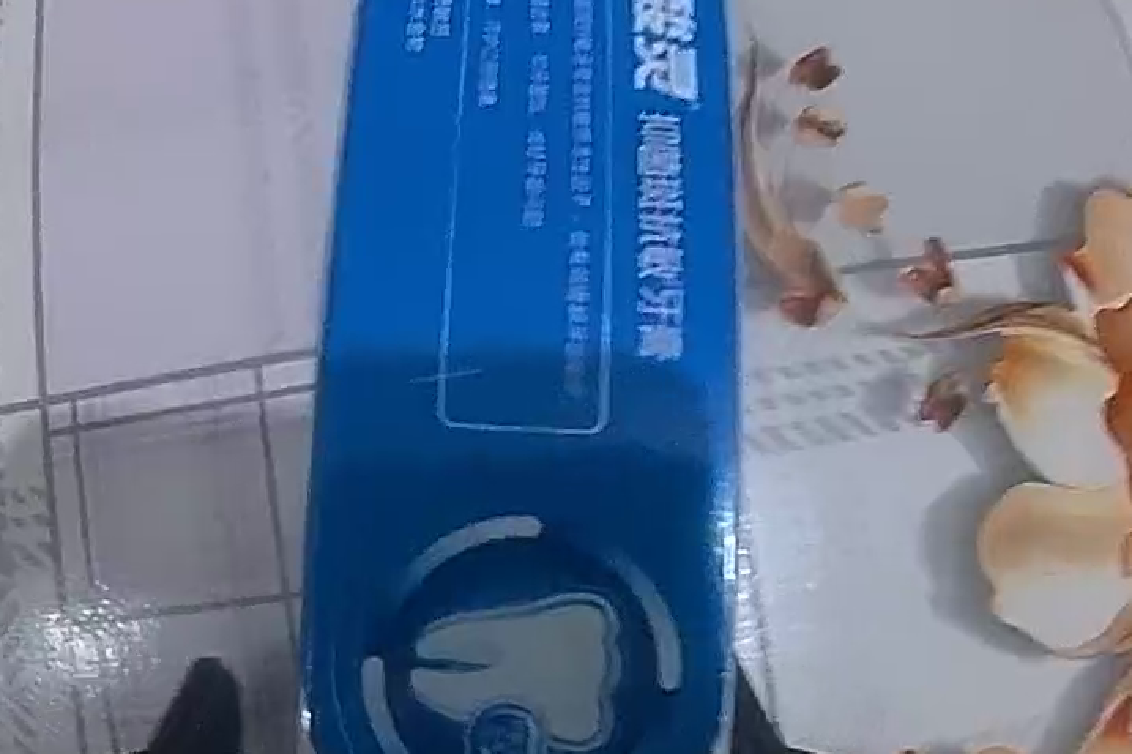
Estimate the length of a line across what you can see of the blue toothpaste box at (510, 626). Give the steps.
Real span ≈ 4.3 cm
Opposite edges: (303, 617), (729, 636)
Apparent span = √((729 − 303)² + (636 − 617)²) = 426 px
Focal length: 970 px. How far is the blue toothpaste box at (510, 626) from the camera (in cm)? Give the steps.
Distance from the camera = focal length × real span / apparent span = 970 × 4.3 / 426 = 9.8 cm
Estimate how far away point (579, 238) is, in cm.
10.1
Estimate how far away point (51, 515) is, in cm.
13.2
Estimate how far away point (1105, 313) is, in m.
0.134
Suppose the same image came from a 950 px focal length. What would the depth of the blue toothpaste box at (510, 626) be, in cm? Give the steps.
Distance from the camera = focal length × real span / apparent span = 950 × 4.3 / 426 = 9.6 cm
